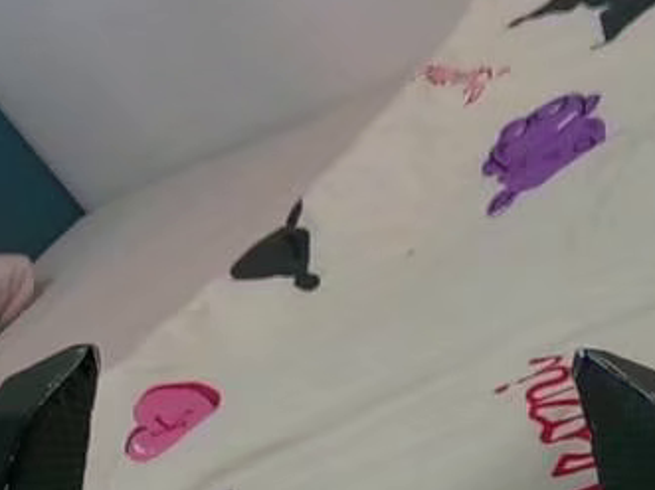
> I want to know how far the surface at (628, 56) is from the camera. Answer in a sentence.
The camera is 652 mm from the surface at (628, 56).
> How much distance separates the camera from the surface at (507, 129)? Answer in a sentence.
The surface at (507, 129) sits about 666 mm away.
> Looking at this photo, what's the depth of the cream cartoon-print duvet located at (469, 396)? Tell me briefly.
Estimated at 384 mm.
> How far away from the viewer does the surface at (497, 208) sit? Tell me briefly.
Maybe 562 mm.
> Work out how far the surface at (78, 409) is from the camera's viewpoint. Answer in a sentence.
Its depth is about 98 mm.
> Does the surface at (452, 91) or the surface at (228, 342) sit farther from the camera? Answer in a sentence.
That would be the surface at (452, 91).
